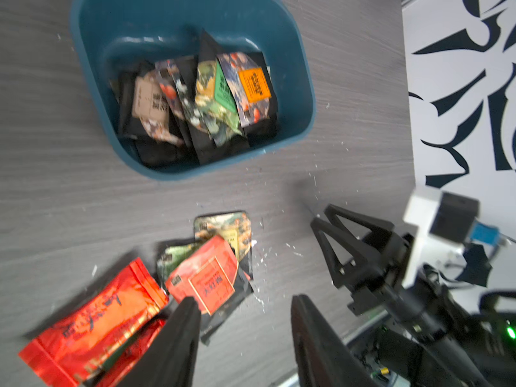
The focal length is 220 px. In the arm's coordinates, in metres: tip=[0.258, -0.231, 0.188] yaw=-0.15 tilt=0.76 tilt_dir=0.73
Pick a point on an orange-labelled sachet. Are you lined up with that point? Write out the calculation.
Orange-labelled sachet: pixel (69, 351)
Where the gripper would land if lowered straight down: (160, 249)
Gap right in the image: about -0.074 m
Gap up in the image: about -0.071 m
Image right, in the arm's axes = (cos(yaw), sin(yaw)) = (cos(-0.15), sin(-0.15)) = (0.989, -0.149)
Image up, in the arm's axes = (-sin(yaw), cos(yaw)) = (0.149, 0.989)
Move = gap right * image right + gap up * image up = -0.074 * (0.989, -0.149) + (-0.071) * (0.149, 0.989) = (-0.084, -0.059) m
Target = tip + move = (0.258, -0.231) + (-0.084, -0.059) = (0.174, -0.290) m
Length of the move = sqrt((-0.084)^2 + (-0.059)^2) = 0.103 m
Lined up (within 0.02 m)? 0.103 >= 0.02, so no
